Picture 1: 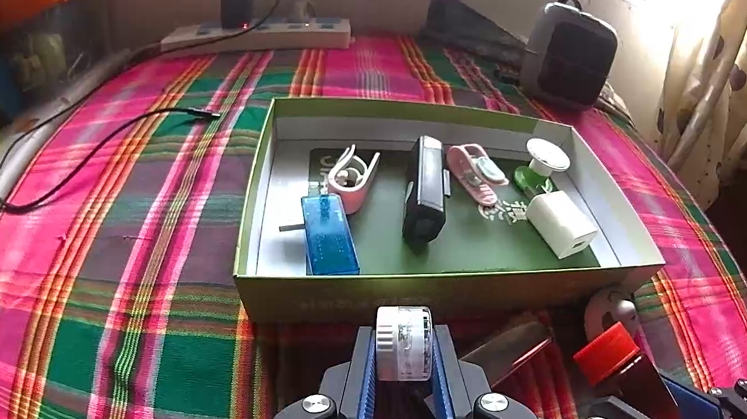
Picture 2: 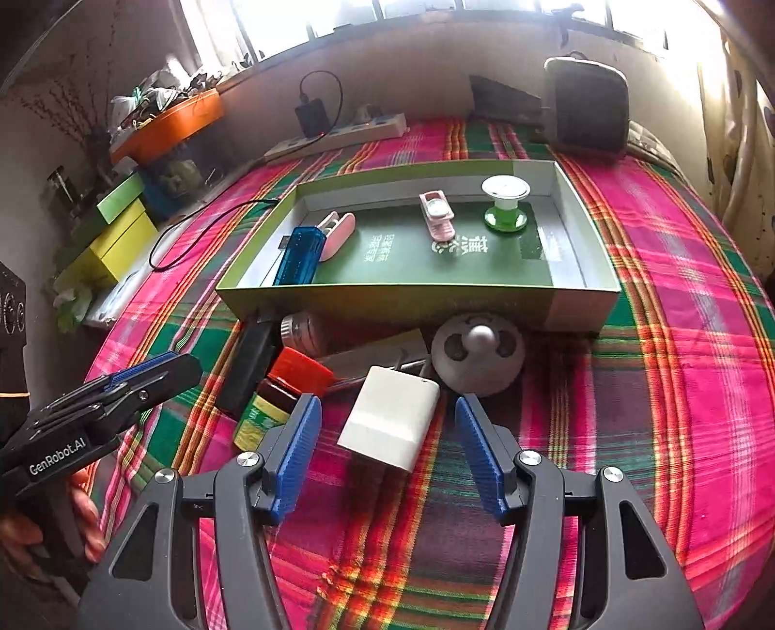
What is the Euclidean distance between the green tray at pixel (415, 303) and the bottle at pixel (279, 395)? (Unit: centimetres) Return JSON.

{"answer_cm": 7.9}

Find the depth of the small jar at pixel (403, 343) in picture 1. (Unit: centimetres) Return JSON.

{"answer_cm": 11.0}

